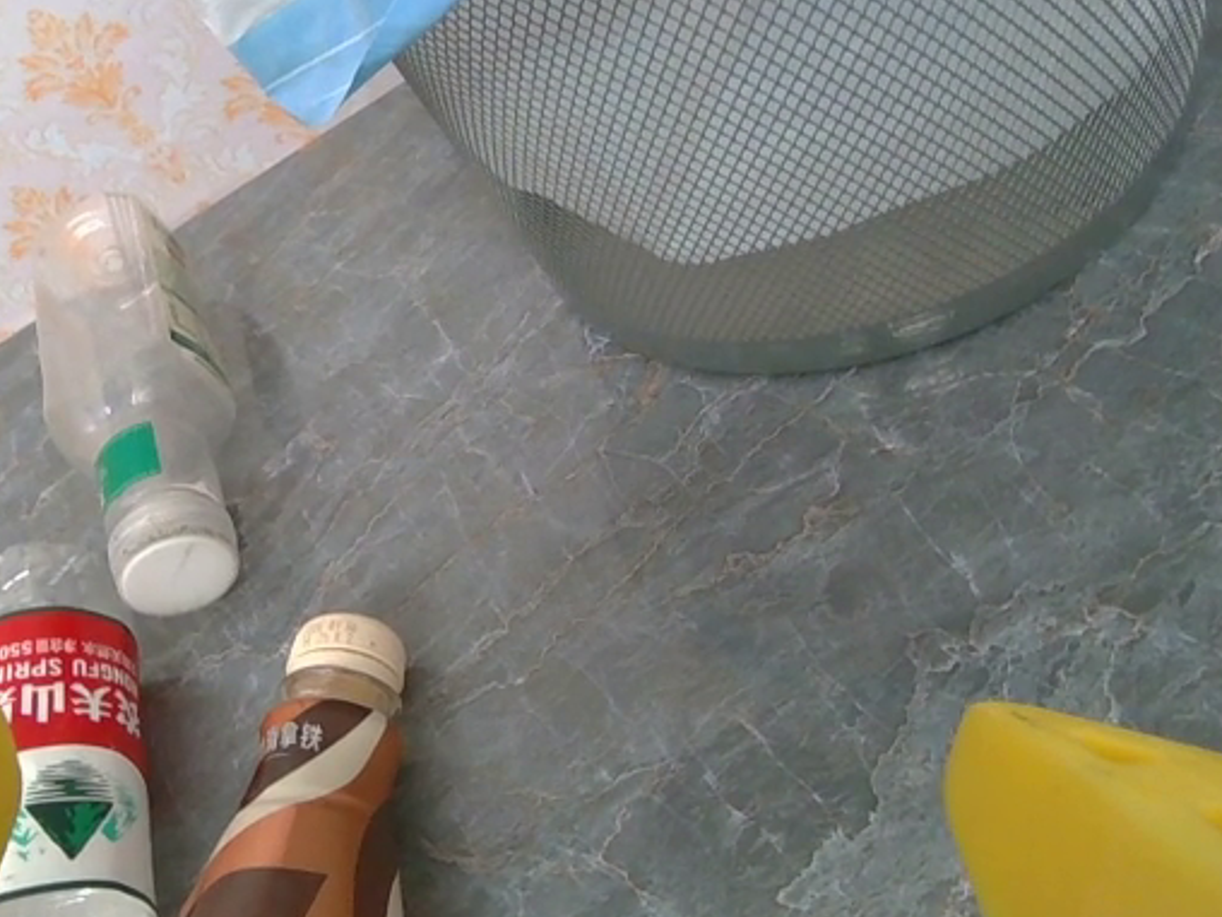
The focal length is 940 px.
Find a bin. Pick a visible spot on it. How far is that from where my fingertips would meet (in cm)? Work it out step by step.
Where the fingertips would meet: at (482, 745), depth ≈ 9.3 cm
Bin: at (855, 111), depth ≈ 20.2 cm
Forward = object depth − fingertip depth = 20.2 − 9.3 = 10.9 cm
Right of the fingertips ≈ 8.1 cm
Down from the fingertips ≈ -9.5 cm
Straight-line distance = √(forward² + right² + down²) = √(10.9² + 8.1² + (-9.5)²) = 16.6 cm
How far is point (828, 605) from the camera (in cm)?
23.0
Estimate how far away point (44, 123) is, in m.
0.471
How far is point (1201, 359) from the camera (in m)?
0.224
